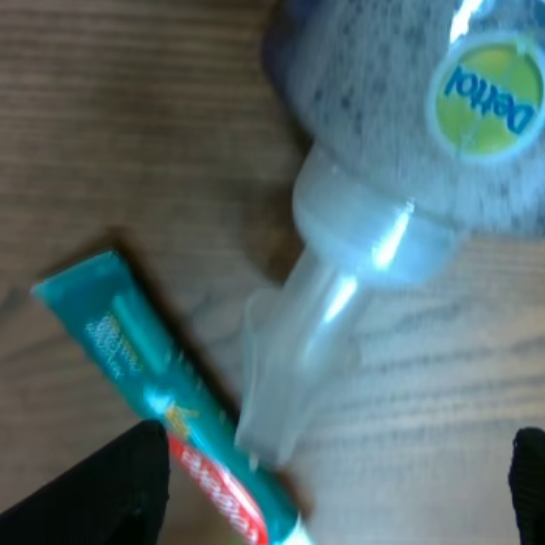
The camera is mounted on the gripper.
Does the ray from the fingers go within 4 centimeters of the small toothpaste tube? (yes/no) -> no
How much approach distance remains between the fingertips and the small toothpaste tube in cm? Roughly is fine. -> 6 centimeters
